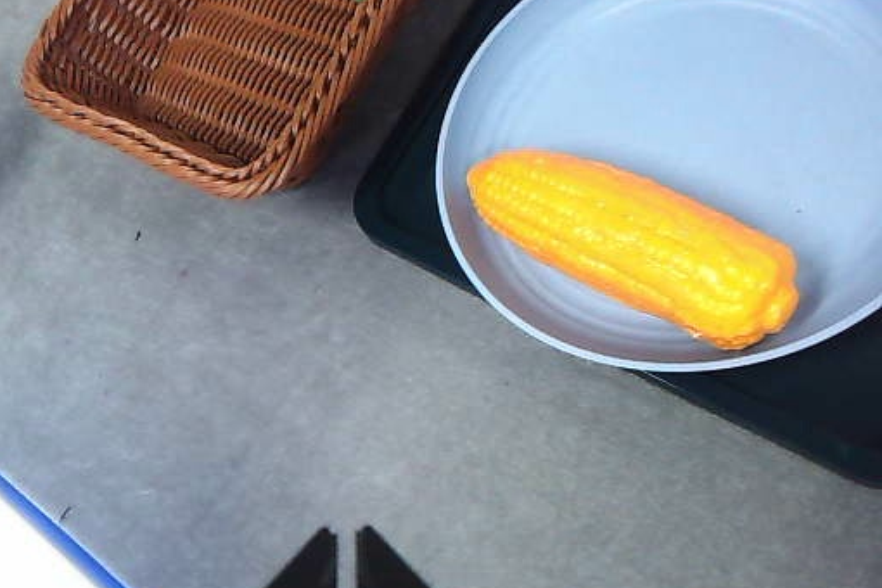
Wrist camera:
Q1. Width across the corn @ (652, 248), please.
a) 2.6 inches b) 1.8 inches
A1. b) 1.8 inches

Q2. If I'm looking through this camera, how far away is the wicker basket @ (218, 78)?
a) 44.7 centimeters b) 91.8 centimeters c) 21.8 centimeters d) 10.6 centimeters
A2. a) 44.7 centimeters

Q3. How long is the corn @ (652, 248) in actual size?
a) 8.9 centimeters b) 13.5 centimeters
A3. b) 13.5 centimeters

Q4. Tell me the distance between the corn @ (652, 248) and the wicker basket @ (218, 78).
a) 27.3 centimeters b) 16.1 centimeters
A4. a) 27.3 centimeters

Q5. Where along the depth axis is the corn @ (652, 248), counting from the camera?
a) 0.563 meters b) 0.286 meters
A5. b) 0.286 meters

